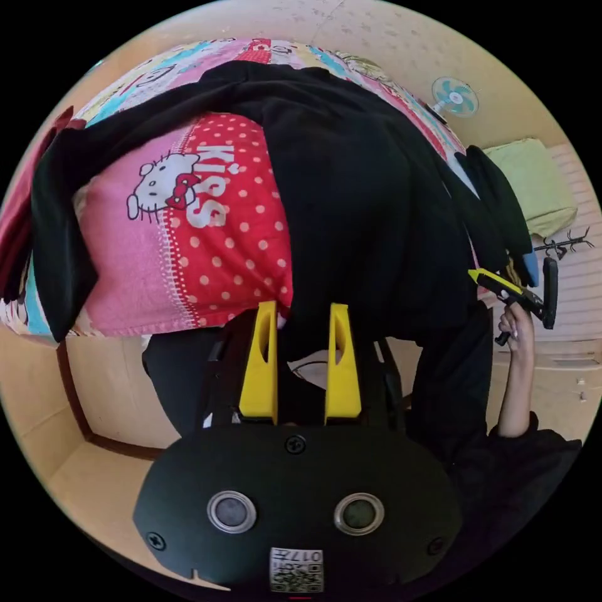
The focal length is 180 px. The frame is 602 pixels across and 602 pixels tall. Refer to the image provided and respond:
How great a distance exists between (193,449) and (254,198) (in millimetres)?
176

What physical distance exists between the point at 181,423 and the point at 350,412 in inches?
7.15

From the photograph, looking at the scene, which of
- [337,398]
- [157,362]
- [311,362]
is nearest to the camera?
[337,398]

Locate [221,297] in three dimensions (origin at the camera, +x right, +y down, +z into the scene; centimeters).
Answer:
(-7.1, -0.8, 14.4)

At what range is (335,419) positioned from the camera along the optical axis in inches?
2.39

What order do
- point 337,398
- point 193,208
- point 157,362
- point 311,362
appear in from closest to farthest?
1. point 337,398
2. point 193,208
3. point 157,362
4. point 311,362

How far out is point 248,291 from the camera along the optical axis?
150mm

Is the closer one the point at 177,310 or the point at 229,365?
the point at 229,365

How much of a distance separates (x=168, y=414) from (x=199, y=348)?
0.09 meters

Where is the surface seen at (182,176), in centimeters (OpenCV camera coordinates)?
(-11.1, -12.0, 11.2)

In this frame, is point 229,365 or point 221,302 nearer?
point 229,365

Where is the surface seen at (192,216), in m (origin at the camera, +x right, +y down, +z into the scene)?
(-0.089, -0.072, 0.113)

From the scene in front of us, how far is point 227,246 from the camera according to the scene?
128 mm

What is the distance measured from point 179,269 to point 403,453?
0.18 metres

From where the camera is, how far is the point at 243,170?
5.37 inches

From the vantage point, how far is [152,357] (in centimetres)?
15.4

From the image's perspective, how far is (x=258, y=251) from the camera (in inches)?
5.63

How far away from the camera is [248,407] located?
0.202ft

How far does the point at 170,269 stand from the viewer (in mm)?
119

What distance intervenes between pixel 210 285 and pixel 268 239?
0.06m

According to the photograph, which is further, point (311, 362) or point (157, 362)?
point (311, 362)

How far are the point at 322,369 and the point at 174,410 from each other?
81.3 cm

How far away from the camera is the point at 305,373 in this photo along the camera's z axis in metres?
0.86
